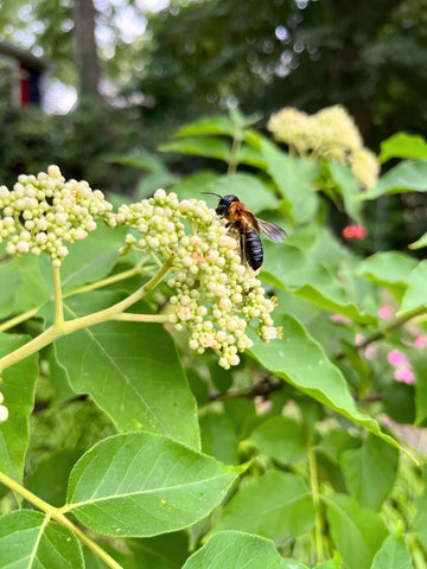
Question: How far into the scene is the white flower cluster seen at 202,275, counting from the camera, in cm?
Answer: 22.1

